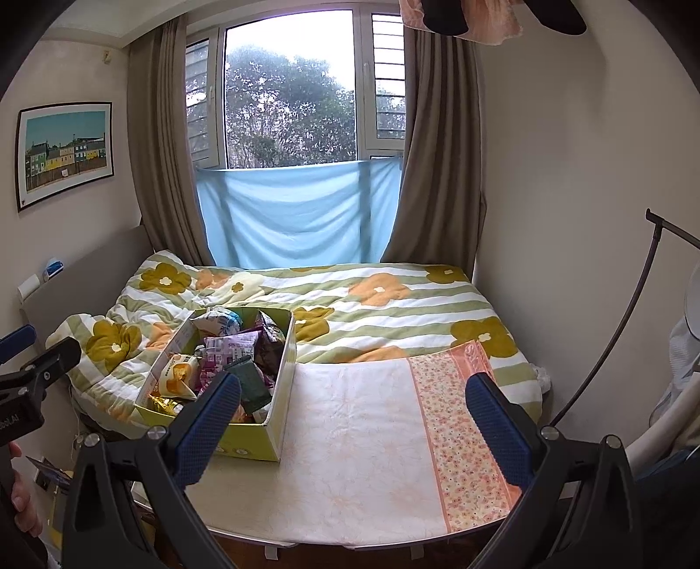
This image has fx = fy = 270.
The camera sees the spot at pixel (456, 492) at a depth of 30.2 centimeters.
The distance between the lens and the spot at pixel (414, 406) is 46.6 centimeters.
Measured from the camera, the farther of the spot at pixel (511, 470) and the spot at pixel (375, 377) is the spot at pixel (375, 377).
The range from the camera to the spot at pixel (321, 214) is 159.5 centimeters.
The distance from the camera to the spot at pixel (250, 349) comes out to 43.3 centimeters.
